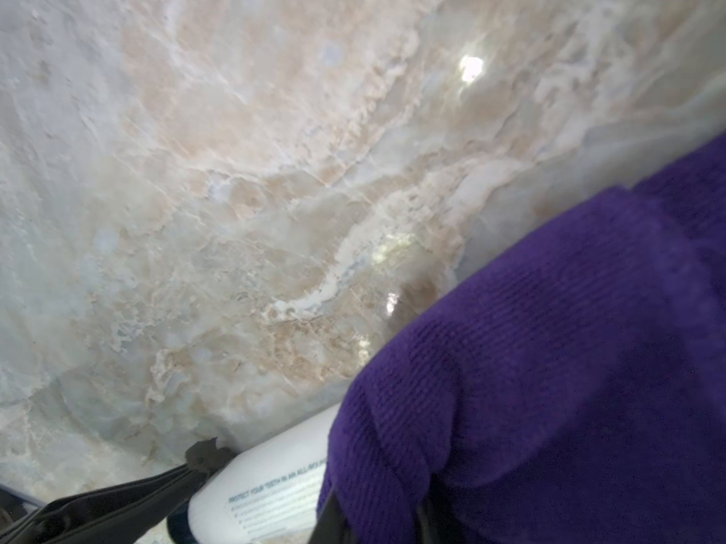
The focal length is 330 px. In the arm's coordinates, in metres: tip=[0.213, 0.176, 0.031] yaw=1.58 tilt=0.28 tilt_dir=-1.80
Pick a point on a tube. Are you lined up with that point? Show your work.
Tube: pixel (268, 490)
Spot straight below the gripper: (418, 415)
Gap right in the image ≈ -0.050 m
Gap up in the image ≈ -0.026 m
Image right, in the arm's axes = (cos(yaw), sin(yaw)) = (cos(1.58), sin(1.58)) = (-0.009, 1.000)
Image up, in the arm's axes = (-sin(yaw), cos(yaw)) = (-1.000, -0.009)
Move = gap right × image right + gap up × image up = -0.050 × (-0.009, 1.000) + (-0.026) × (-1.000, -0.009) = (0.026, -0.050) m
Target = tip + move = (0.213, 0.176) + (0.026, -0.050) = (0.239, 0.126) m
Length of the move = √(0.026² + (-0.050)²) = 0.056 m
Lined up (within 0.02 m)? 0.056 ≥ 0.02, so no
